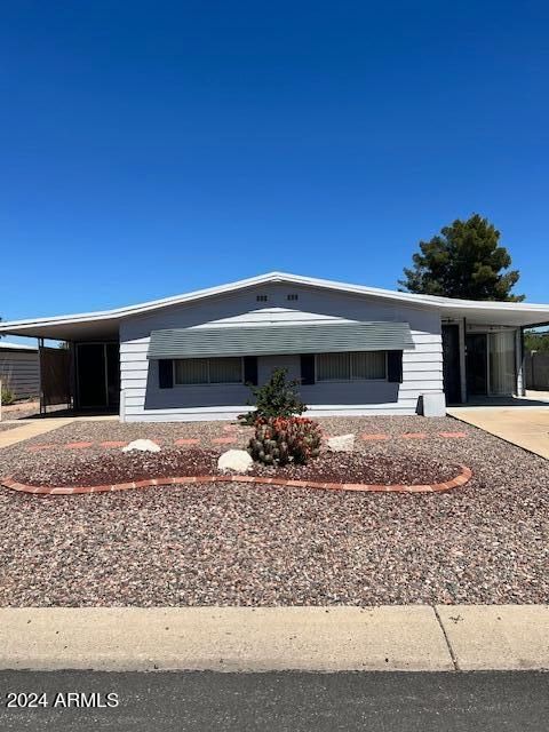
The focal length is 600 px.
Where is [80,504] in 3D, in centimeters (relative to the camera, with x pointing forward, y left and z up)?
(605, 195, -140)

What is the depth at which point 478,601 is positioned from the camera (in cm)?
401

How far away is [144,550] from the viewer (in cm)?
491

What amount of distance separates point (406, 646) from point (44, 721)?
1920 millimetres

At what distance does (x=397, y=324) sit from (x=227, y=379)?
461 centimetres

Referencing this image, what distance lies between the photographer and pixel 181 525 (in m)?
5.42

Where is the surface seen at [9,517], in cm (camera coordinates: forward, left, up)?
(578, 254, -145)

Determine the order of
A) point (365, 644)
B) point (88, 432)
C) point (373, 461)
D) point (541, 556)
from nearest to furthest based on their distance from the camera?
point (365, 644)
point (541, 556)
point (373, 461)
point (88, 432)

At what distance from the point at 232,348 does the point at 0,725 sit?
12.5 m

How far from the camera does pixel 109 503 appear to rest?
6.05 metres

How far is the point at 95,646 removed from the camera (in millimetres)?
3457

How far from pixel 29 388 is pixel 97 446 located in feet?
60.1

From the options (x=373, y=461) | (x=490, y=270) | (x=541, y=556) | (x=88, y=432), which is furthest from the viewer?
(x=490, y=270)

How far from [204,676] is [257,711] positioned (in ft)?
1.44

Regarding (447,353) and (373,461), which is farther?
(447,353)

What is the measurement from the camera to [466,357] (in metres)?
18.9

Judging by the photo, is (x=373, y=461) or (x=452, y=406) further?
(x=452, y=406)

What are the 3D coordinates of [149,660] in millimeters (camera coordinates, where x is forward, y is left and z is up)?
(3322, 690, -1624)

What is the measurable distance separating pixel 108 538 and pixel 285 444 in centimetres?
278

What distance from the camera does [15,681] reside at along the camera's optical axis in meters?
3.16

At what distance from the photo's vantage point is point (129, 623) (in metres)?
3.73

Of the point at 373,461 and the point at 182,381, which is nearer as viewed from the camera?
the point at 373,461

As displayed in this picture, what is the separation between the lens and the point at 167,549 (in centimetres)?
492
